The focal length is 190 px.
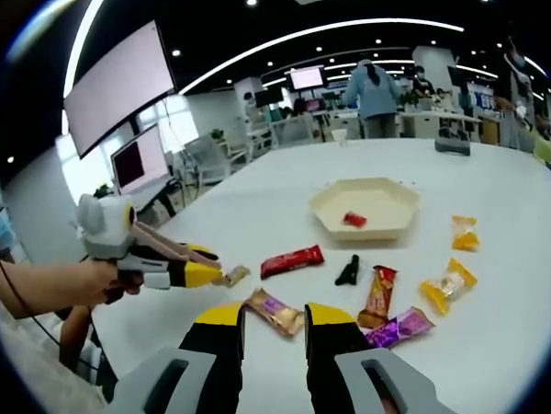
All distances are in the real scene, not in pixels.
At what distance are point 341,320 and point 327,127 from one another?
3016mm

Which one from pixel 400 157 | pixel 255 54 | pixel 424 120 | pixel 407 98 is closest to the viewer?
pixel 400 157

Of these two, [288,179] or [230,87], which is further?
[230,87]

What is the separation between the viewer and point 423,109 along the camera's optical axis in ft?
7.212

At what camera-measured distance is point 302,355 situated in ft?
0.506

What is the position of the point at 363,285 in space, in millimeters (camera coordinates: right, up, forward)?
(110, -97, 211)

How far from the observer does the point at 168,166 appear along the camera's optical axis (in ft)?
2.296

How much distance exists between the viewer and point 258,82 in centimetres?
469.5

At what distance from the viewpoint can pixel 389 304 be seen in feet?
0.568

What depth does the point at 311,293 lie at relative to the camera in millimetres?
226

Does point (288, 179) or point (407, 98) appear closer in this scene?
point (288, 179)

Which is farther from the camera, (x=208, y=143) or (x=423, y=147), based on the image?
(x=208, y=143)

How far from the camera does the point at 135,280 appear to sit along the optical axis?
6.83 inches

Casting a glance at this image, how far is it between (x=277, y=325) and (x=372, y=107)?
1.921 m

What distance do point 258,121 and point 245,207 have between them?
372.8 cm

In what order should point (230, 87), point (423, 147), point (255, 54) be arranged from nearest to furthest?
point (423, 147)
point (255, 54)
point (230, 87)

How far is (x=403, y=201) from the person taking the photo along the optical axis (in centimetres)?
31.8

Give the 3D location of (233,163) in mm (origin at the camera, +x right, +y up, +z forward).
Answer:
(-490, 515, 2217)

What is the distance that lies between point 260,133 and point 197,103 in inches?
106.18

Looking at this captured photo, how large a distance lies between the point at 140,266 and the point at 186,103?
17.436ft

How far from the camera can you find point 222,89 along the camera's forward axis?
4.822 meters

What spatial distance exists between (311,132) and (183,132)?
3.526 meters

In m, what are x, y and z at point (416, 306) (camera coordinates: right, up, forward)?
(0.159, -0.110, 0.155)
